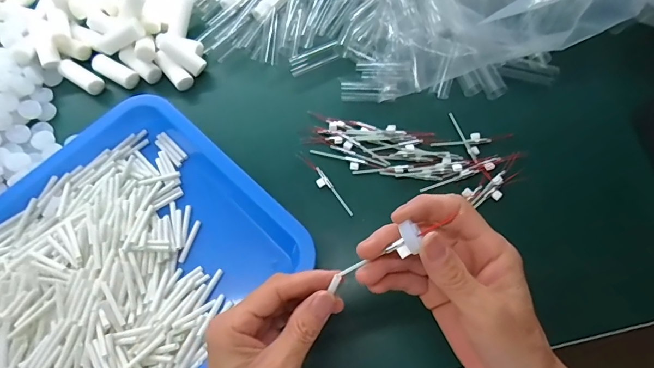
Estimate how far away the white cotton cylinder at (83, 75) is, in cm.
44.4
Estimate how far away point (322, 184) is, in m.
0.394
